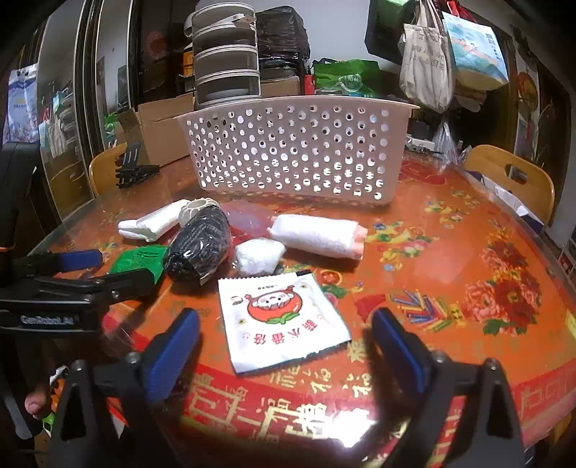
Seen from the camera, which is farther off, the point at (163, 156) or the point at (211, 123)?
The point at (163, 156).
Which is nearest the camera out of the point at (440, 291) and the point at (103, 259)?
The point at (440, 291).
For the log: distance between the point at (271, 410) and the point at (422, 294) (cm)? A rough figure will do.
~13 centimetres.
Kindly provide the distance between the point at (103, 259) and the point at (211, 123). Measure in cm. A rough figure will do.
~21 centimetres.
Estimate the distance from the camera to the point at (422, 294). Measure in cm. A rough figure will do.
~14 centimetres.
